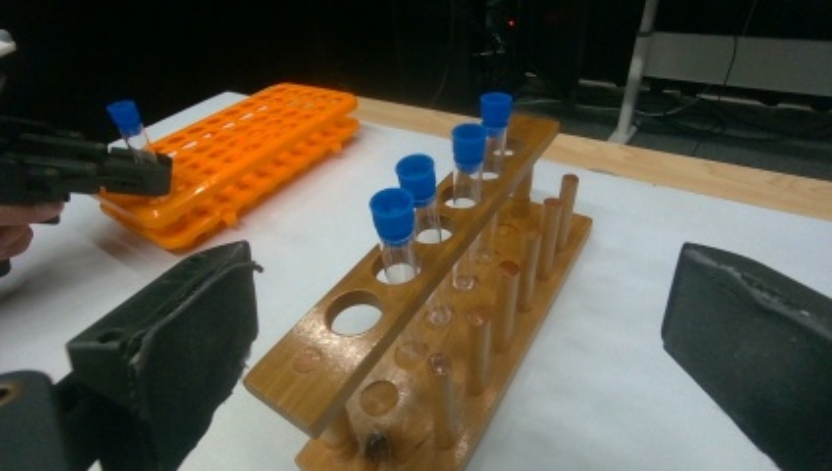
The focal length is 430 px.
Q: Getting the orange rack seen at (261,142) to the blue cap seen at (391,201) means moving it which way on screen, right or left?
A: Right
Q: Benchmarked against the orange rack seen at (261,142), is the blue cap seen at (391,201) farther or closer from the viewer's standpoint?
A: Closer
